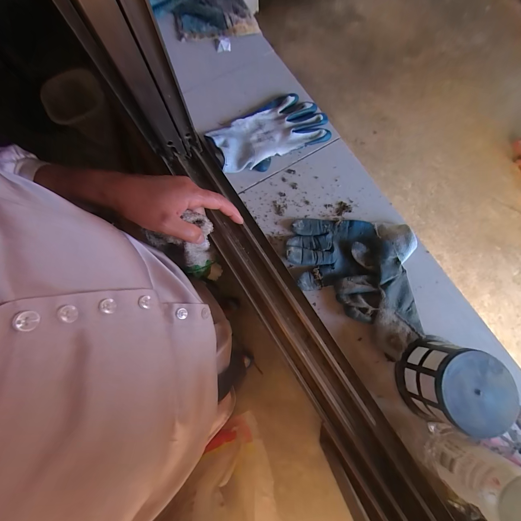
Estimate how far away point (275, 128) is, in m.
0.383
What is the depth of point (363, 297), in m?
0.341
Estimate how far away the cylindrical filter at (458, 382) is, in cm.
31.0
